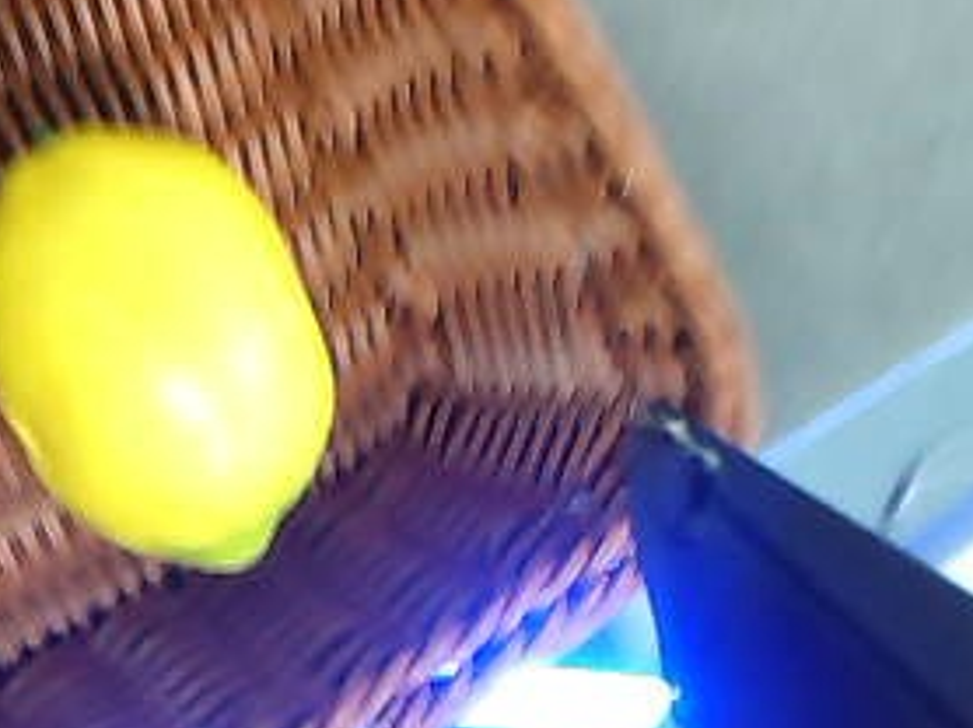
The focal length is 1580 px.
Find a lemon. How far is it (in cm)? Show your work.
Position in the image: (152, 348)
Opposite edges: (69, 130), (237, 568)
Size in the image = sqrt((237 - 69)^2 + (568 - 130)^2) = 469 px
True size: about 8.1 cm
Distance = focal length * true size / size in the image = 1580 * 8.1 / 469 = 27.3 cm
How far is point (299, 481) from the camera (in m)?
0.274
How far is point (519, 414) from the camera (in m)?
0.315
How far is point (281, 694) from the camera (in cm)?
26.8
